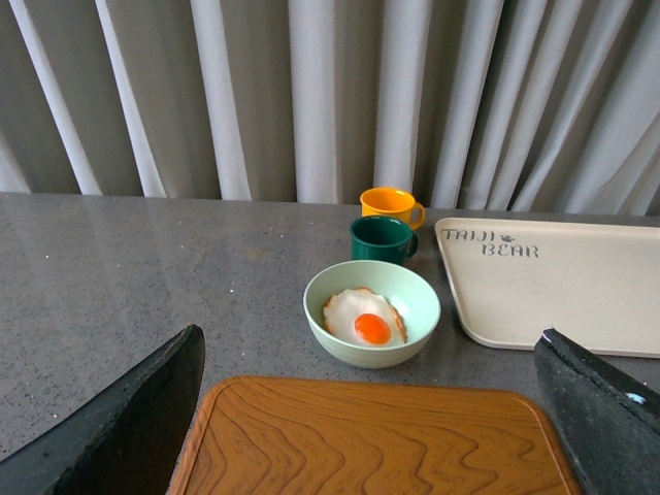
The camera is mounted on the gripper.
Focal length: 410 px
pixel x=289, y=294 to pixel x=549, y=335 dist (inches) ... 16.0
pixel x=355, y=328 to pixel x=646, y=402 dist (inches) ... 13.3
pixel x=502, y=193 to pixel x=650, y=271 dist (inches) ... 9.0
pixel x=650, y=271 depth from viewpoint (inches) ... 21.2
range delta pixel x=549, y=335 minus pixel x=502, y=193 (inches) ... -22.7
